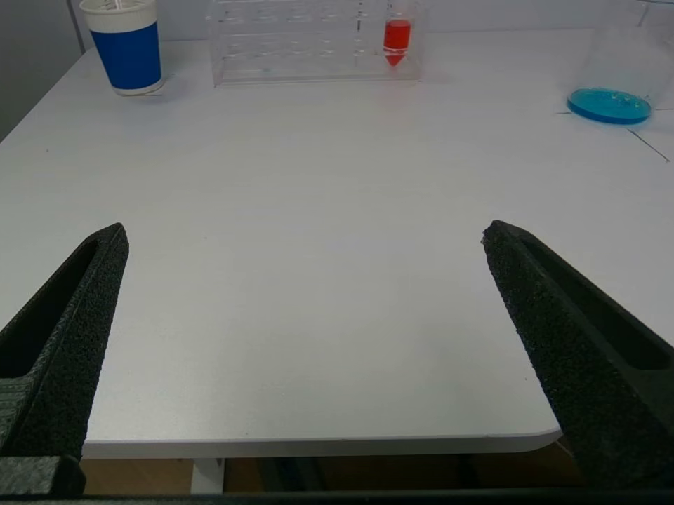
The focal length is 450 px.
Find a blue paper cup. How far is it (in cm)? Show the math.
Location: (122, 25)
Edges: (97, 48), (158, 43)
Size in pixels = sqrt((158 - 97)^2 + (48 - 43)^2) = 61 px
True size ≈ 6.4 cm
Distance from the camera = focal length * true size / size in pixels = 450 * 6.4 / 61 = 47.2 cm
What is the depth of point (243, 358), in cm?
24.7
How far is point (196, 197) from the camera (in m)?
0.359
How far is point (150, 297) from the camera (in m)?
0.283
